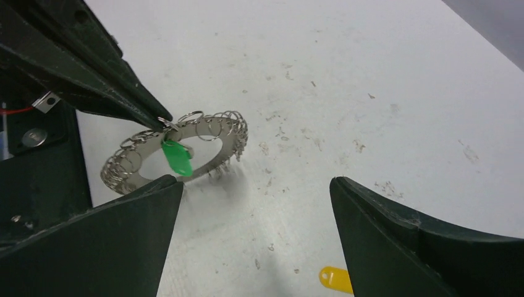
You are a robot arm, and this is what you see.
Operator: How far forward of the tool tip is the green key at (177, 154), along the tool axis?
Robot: 0.056 m
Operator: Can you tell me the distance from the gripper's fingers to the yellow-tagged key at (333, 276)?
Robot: 0.212 m
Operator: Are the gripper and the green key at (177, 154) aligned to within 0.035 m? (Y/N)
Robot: N
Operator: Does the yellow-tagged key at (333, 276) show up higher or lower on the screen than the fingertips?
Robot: lower
